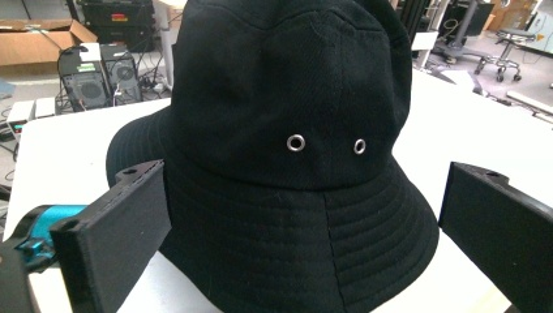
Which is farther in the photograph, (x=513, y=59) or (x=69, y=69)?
(x=513, y=59)

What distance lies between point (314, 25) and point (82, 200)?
0.351m

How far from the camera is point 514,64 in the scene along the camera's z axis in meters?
2.842

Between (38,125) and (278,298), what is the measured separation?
55.8 cm

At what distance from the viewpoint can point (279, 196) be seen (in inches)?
5.81

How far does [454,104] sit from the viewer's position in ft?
2.139

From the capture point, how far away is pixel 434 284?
0.932ft

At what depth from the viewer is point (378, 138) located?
164 millimetres

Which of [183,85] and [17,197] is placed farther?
[17,197]

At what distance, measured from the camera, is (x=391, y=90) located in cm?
16.5

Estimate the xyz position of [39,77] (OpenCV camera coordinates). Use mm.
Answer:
(-1786, -596, 2117)

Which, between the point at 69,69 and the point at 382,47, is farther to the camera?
the point at 69,69

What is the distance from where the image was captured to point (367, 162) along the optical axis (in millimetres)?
163

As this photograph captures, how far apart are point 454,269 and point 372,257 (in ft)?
0.692

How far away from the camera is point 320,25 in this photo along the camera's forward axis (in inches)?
5.54

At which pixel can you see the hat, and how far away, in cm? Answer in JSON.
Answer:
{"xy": [294, 131], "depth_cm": 14.4}

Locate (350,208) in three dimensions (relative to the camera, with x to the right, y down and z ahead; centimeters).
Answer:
(4.1, 2.9, 15.8)
